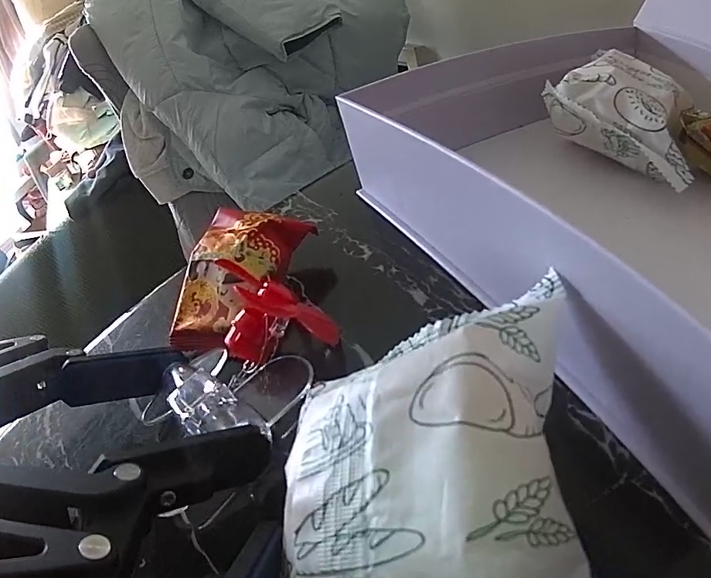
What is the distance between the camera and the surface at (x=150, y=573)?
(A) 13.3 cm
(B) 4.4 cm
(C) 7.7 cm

(A) 13.3 cm

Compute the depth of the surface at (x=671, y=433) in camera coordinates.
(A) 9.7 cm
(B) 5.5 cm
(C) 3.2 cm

(A) 9.7 cm

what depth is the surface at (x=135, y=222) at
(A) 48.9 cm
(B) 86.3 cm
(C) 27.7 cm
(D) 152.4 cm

(B) 86.3 cm

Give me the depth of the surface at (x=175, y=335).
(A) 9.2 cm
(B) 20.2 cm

(B) 20.2 cm

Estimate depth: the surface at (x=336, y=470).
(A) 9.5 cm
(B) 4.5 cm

(A) 9.5 cm

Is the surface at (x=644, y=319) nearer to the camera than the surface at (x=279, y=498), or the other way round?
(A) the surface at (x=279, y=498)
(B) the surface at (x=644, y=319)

(B) the surface at (x=644, y=319)

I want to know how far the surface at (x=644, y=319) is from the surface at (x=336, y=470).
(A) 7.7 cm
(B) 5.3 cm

(A) 7.7 cm

